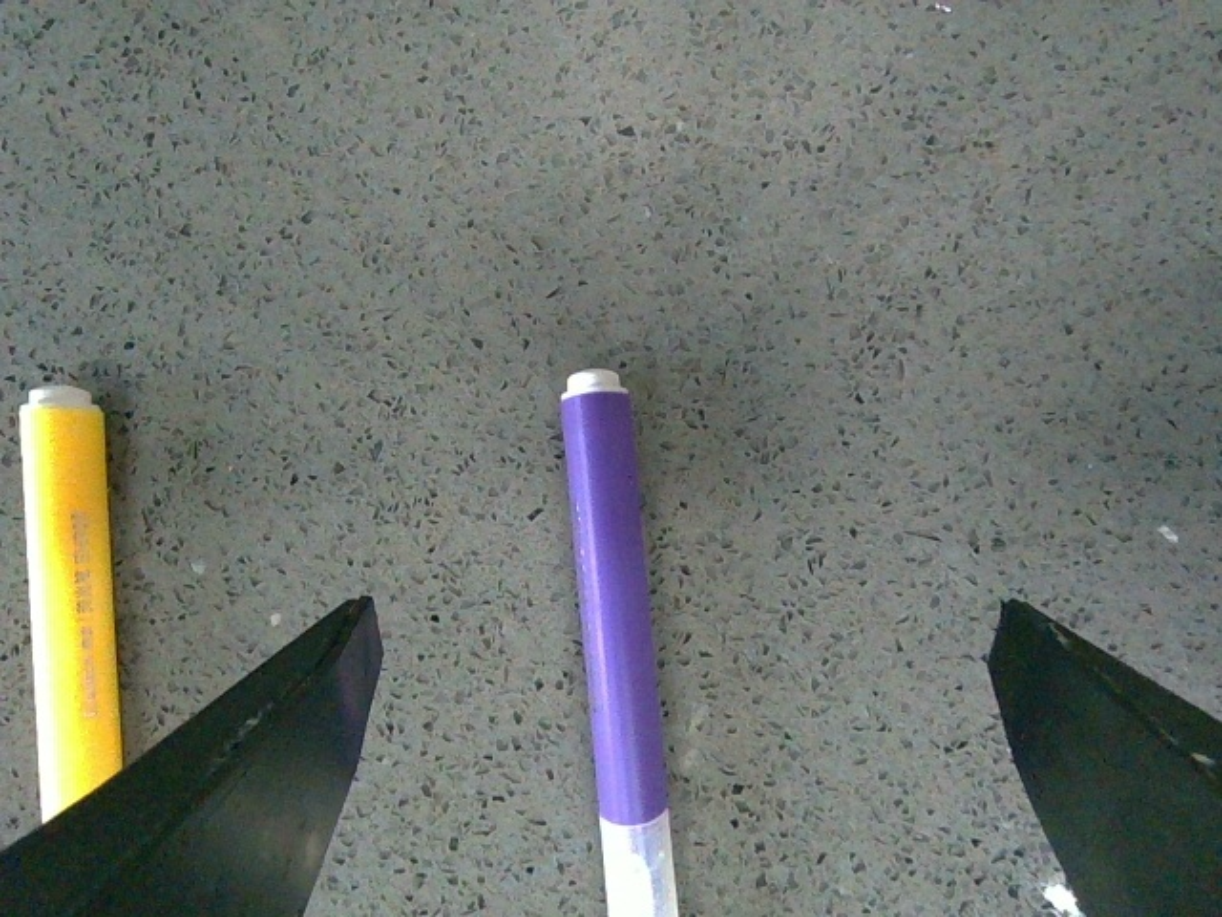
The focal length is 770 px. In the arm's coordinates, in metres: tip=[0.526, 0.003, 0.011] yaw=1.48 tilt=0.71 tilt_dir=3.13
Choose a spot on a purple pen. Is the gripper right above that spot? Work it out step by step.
Purple pen: at (615, 619)
Where the gripper would land: (665, 622)
Offset right in the image ≈ -0.010 m
Offset up in the image ≈ 0.000 m
Image right, in the arm's axes = (cos(yaw), sin(yaw)) = (cos(1.48), sin(1.48)) = (0.091, 0.996)
Image up, in the arm's axes = (-sin(yaw), cos(yaw)) = (-0.996, 0.091)
Move = offset right · image right + offset up · image up = -0.010 · (0.091, 0.996) + 0.000 · (-0.996, 0.091) = (-0.001, -0.010) m
Target = tip + move = (0.526, 0.003) + (-0.001, -0.010) = (0.525, -0.007) m
Distance to move = √((-0.001)² + (-0.010)²) = 0.010 m
Lined up (within 0.02 m)? 0.010 < 0.02, so yes
